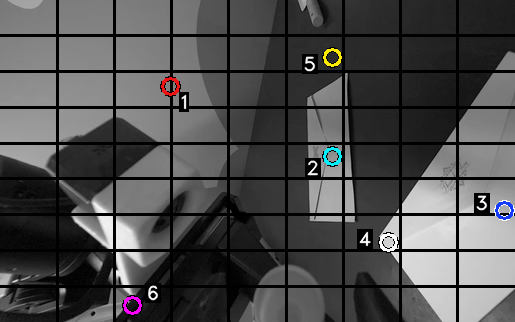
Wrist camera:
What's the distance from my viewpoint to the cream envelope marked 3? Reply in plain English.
The cream envelope marked 3 sits about 18.8 cm away.
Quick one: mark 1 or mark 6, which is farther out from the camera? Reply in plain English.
Mark 1 is the farther one.
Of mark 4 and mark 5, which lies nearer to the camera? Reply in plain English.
That's mark 4.
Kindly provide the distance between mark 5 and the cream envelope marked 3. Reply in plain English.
32.6 cm or so.
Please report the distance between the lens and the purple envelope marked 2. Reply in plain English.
I'd say 39.6 cm.
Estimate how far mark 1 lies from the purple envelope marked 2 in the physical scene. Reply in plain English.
approx 47.2 cm
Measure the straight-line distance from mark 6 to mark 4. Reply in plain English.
26.7 cm
